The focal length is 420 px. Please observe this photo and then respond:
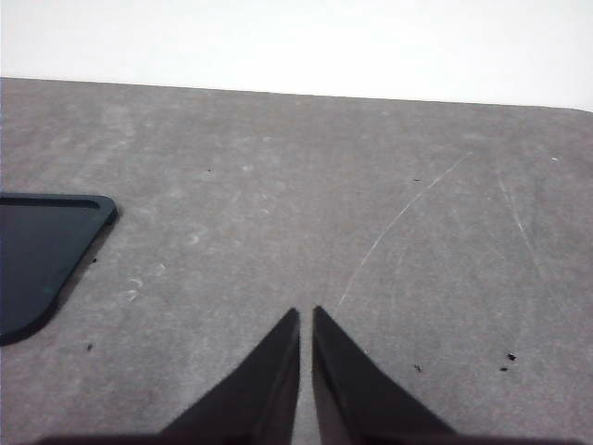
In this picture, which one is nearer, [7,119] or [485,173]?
[485,173]

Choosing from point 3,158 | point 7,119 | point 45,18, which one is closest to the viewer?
point 3,158

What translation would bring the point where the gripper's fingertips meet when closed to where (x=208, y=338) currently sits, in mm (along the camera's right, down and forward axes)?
(-61, 44, 138)

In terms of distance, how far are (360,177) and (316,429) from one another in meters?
0.295

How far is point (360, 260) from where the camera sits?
0.336 meters

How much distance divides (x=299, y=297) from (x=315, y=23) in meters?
0.496

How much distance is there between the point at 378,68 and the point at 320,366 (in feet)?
2.137

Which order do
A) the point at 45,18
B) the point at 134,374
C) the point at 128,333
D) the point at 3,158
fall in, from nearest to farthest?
the point at 134,374 < the point at 128,333 < the point at 3,158 < the point at 45,18

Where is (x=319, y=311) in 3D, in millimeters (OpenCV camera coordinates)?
(4, 26, 119)

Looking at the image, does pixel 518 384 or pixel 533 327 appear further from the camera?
pixel 533 327

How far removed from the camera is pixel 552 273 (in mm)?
340

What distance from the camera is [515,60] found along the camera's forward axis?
0.671 meters

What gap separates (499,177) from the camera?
0.483m

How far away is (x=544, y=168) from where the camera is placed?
1.677ft

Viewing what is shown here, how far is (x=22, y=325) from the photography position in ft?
0.825

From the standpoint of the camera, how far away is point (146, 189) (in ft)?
1.338

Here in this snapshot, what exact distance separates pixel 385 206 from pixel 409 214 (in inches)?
0.94

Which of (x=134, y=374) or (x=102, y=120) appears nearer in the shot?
(x=134, y=374)

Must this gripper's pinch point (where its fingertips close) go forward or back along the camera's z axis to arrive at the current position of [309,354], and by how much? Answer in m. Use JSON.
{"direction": "forward", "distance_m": 0.131}

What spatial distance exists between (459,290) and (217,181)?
254 mm

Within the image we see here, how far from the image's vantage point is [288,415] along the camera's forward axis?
0.319ft

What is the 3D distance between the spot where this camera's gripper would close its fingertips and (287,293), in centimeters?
17.7

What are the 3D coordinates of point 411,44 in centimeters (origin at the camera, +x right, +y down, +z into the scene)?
(16.9, -27.7, 65.7)

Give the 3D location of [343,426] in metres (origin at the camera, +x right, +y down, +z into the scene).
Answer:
(0.007, 0.037, 0.076)

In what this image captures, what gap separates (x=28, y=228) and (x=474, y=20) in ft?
2.125

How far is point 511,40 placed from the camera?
65.4cm

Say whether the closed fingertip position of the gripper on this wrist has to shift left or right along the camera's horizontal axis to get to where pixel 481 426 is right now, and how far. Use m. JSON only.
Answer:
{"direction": "right", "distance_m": 0.093}
